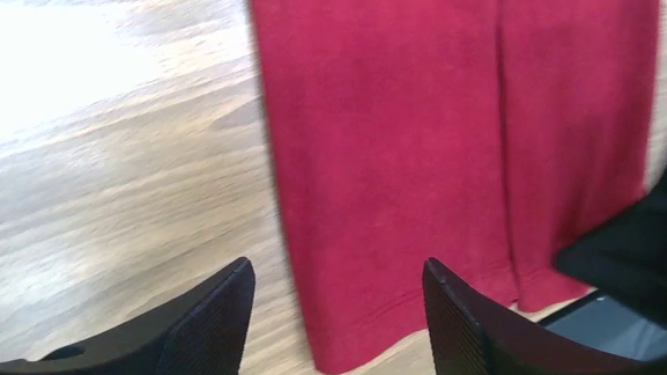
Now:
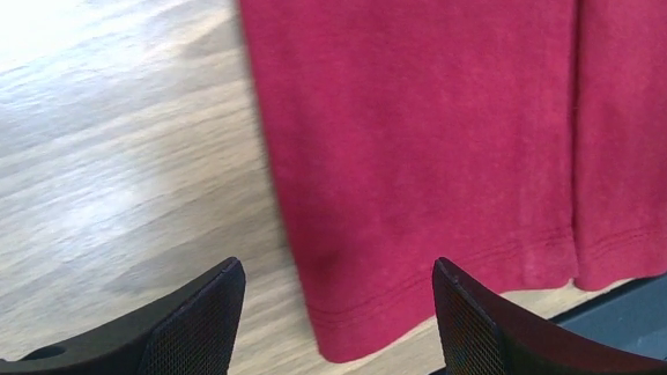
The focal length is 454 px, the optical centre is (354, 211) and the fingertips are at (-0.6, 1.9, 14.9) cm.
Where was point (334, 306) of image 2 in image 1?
[329, 323]
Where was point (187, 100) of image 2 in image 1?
[212, 160]
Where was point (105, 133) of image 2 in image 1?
[146, 185]
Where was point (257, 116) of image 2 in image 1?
[268, 172]
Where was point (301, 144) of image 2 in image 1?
[306, 193]
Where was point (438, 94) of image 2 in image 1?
[406, 157]
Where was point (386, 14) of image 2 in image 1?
[368, 99]
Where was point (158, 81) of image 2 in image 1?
[191, 146]
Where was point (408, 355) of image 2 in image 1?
out of view
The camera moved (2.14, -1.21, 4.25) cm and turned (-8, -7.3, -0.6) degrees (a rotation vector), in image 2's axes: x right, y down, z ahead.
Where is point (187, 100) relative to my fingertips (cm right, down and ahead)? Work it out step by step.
In image 1: (212, 160)
Lens distortion: small
With the camera's turn undone = (212, 160) rotated by (8, 7.3, 0.6) degrees = (272, 96)
Disparity in x = 272 - 187 = 85 px
Pixels from centre = 272 - 354 = -82 px
Depth = (focal length * move right - pixels from centre * move ahead) / disparity = (454 * 2.14 - (-82) * 4.25) / 85 = (971.56 - (-348.5)) / 85 = 1320.06 / 85 = 15.5 cm
Right of the camera = (x - centre x) * depth / focal length = (187 - 354) * 15.5 / 454 = -5.7 cm
Down from the camera = (y - centre y) * depth / focal length = (100 - 211) * 15.5 / 454 = -3.8 cm
Offset = (right, down, depth) - fingertips = (-5.7, -3.8, 15.5) - (-0.6, 1.9, 14.9) = (-5.1, -5.7, 0.6) cm
Between the fingers? no
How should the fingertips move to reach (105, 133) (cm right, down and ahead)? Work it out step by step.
In image 1: (146, 185)
Lens distortion: small
With the camera's turn undone = (146, 185) rotated by (8, 7.3, 0.6) degrees = (210, 121)
Disparity in x = 210 - 105 = 105 px
Pixels from centre = 210 - 354 = -144 px
Depth = (focal length * move right - pixels from centre * move ahead) / disparity = (454 * 2.14 - (-144) * 4.25) / 105 = (971.56 - (-612)) / 105 = 1583.56 / 105 = 15.1 cm
Right of the camera = (x - centre x) * depth / focal length = (105 - 354) * 15.1 / 454 = -8.3 cm
Down from the camera = (y - centre y) * depth / focal length = (133 - 211) * 15.1 / 454 = -2.6 cm
Offset = (right, down, depth) - fingertips = (-8.3, -2.6, 15.1) - (-0.6, 1.9, 14.9) = (-7.7, -4.5, 0.2) cm
Between the fingers? no
